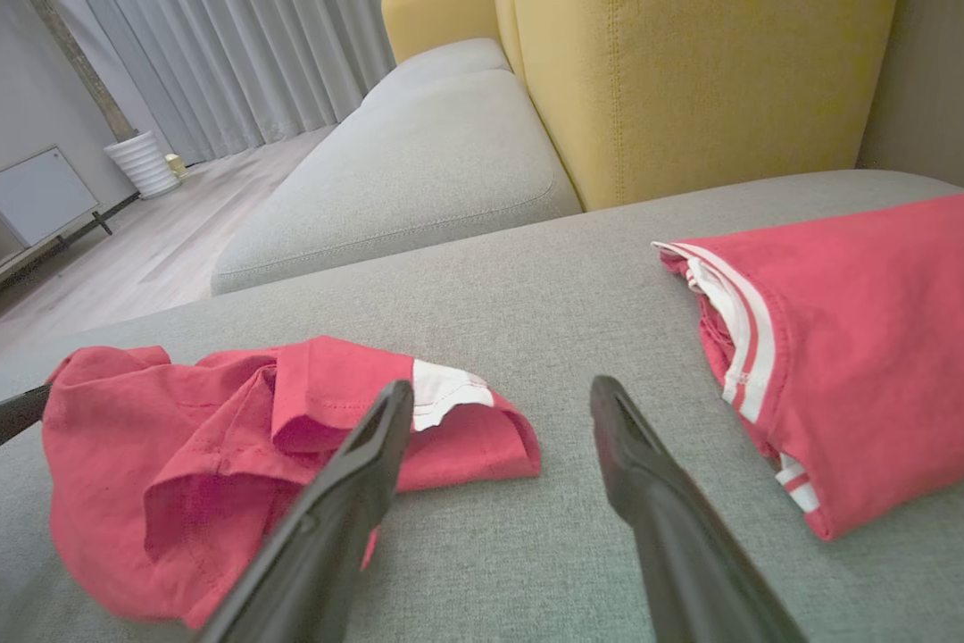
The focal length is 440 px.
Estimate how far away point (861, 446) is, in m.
0.159
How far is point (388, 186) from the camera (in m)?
0.654
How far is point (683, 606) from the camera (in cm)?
6.1
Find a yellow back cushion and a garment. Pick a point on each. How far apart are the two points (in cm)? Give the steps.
Yellow back cushion: pixel (693, 81), depth ≈ 44.1 cm
Garment: pixel (218, 446), depth ≈ 18.1 cm
Difference across the image ≈ 44.8 cm
Depth difference = 44.1 − 18.1 = 26.0 cm
Distance = √(difference across the image² + depth difference²) = √(44.8² + 26.0²) = 51.8 cm
